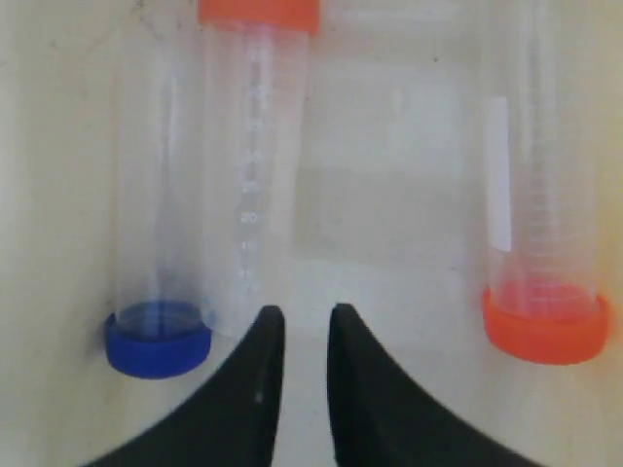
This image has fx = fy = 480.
(1) If a laser pointer's dot moved from the blue tube at pixel 161,244 to the orange tube at pixel 258,146 on a screen displaying this picture, would it travel left or right?
Solution: right
(2) Sliding the orange tube at pixel 258,146 away from the blue tube at pixel 161,244? Push it left or right, as the camera sees it?
Solution: right
